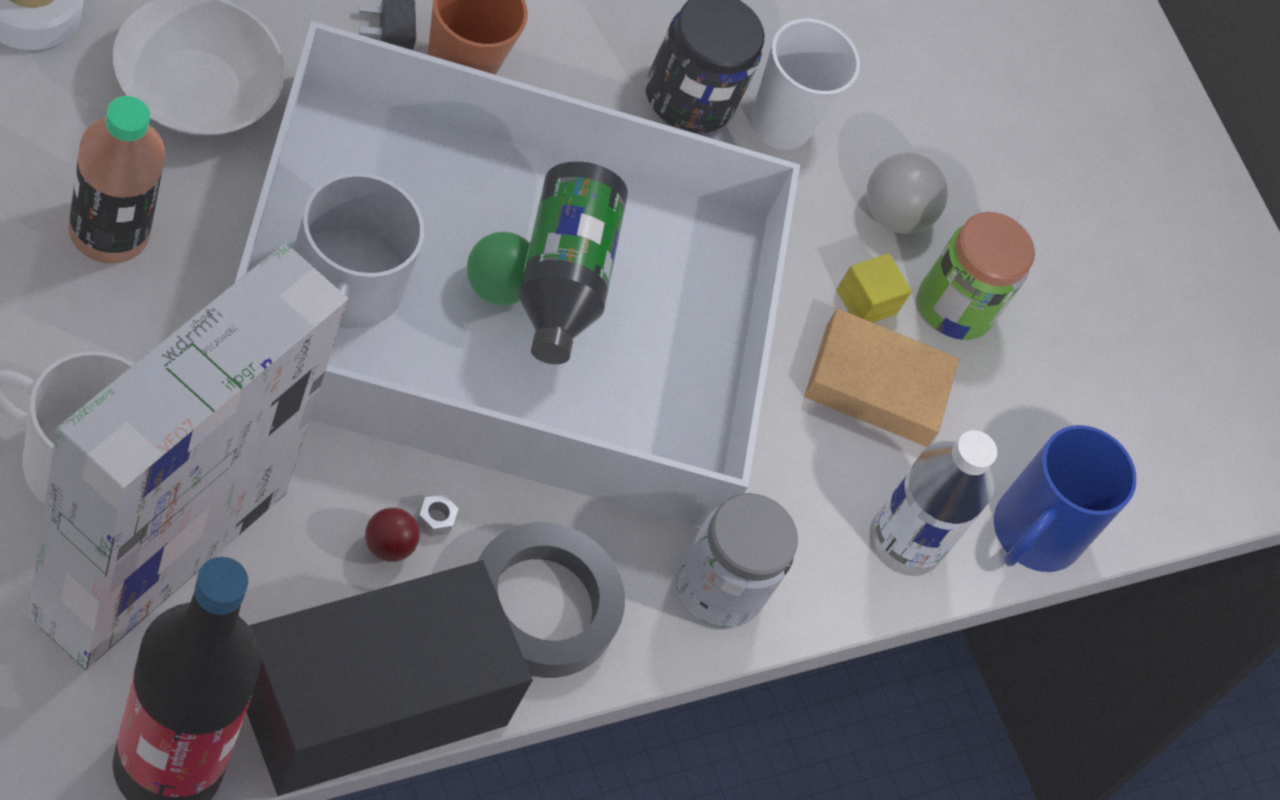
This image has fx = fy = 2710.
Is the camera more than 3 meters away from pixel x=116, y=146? no
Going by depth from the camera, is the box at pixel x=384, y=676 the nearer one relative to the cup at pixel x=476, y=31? yes
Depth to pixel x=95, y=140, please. 1.94 meters
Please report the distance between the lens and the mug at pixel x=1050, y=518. 2.03 meters
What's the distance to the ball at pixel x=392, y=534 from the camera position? 1.94 meters
